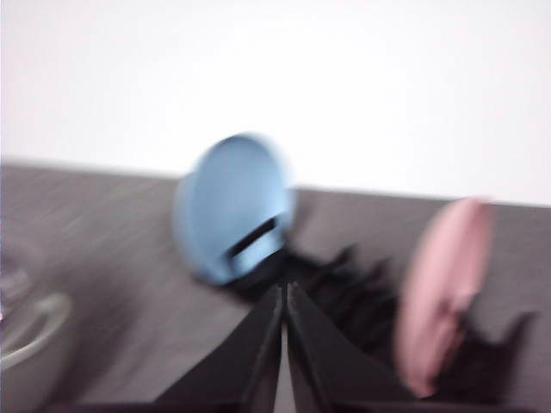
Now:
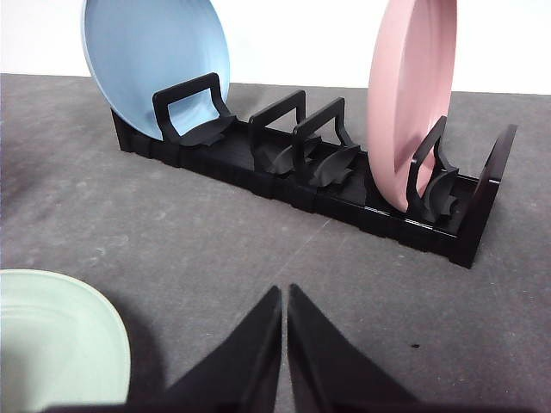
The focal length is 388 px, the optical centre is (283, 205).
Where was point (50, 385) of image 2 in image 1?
out of view
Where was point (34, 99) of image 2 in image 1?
[121, 207]
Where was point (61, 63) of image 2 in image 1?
[141, 164]
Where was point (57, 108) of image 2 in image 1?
[141, 222]
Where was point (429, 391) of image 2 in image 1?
out of view
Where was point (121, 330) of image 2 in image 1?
out of view
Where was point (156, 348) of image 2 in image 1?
out of view
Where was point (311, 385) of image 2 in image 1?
on the gripper
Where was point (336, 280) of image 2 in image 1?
out of view
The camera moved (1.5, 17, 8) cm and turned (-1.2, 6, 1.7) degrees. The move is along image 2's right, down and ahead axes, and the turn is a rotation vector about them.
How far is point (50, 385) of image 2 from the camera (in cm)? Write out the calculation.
Match in image 1: out of view, so can't triangulate
Depth by eye ≈ 21.7 cm
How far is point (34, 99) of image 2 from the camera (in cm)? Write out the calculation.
Match in image 1: (121, 207)
Lens distortion: small
Corrected for the turn = (121, 207) rotated by (1.2, -6, -1.7) degrees = (71, 204)
Shift in y = 204 - 99 = 105 px
Pixels from centre = 204 - 205 = -1 px
Depth = (focal length × move down - pixels from centre × move ahead) / shift = (388 × 17 - (-1) × 8) / 105 = (6596 - (-8)) / 105 = 6604 / 105 = 62.9 cm
